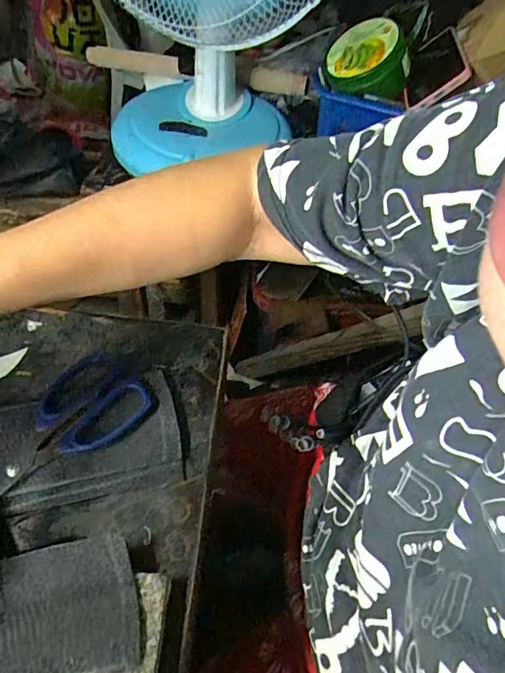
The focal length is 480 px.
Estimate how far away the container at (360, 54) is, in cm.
63.8
